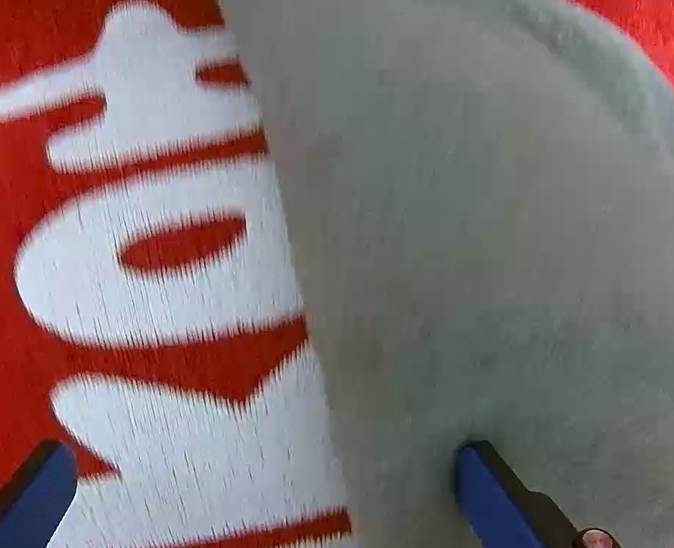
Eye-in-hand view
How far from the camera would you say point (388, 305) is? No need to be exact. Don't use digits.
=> one hundred thirty-two millimetres
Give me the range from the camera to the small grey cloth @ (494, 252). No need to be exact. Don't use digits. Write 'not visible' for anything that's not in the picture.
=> one hundred thirty-eight millimetres
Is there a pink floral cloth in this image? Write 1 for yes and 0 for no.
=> 0
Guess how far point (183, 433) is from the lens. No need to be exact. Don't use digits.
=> one hundred twenty-nine millimetres
